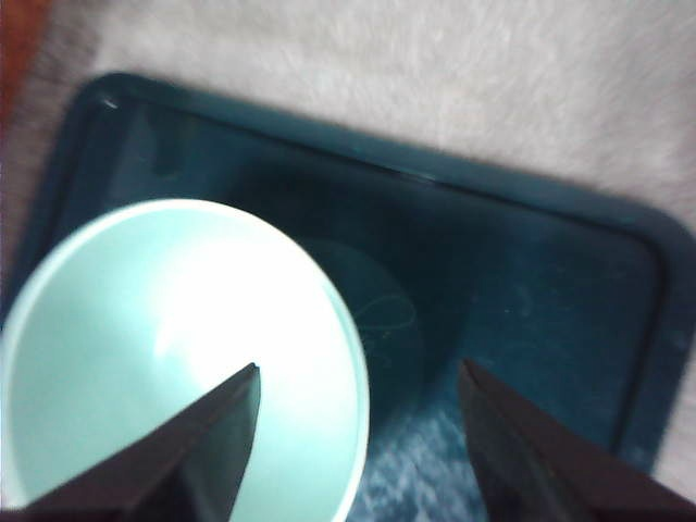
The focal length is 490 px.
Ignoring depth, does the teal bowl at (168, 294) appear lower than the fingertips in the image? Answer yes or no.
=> no
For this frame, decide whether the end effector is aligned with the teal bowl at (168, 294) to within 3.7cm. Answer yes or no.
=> no
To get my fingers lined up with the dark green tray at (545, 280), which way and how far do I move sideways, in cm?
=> right by 6.6cm
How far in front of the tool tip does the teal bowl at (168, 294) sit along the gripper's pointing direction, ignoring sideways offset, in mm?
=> 65mm
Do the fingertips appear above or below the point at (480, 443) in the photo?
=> above
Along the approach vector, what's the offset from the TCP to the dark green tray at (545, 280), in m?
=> 0.055m
